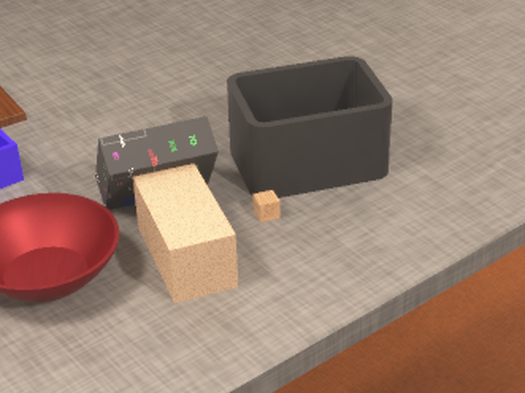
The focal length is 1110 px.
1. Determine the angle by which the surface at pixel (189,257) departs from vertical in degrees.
0
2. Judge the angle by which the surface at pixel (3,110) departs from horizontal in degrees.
2
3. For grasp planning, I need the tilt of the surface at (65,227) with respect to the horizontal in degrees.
49
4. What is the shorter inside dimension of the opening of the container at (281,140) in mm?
83
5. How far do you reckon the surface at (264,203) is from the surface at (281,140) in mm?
57
